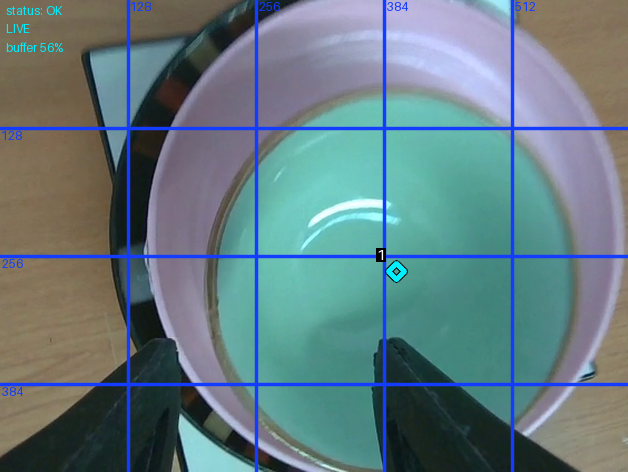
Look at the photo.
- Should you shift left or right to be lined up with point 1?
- right
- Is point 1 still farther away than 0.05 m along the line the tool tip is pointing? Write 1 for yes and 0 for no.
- 1
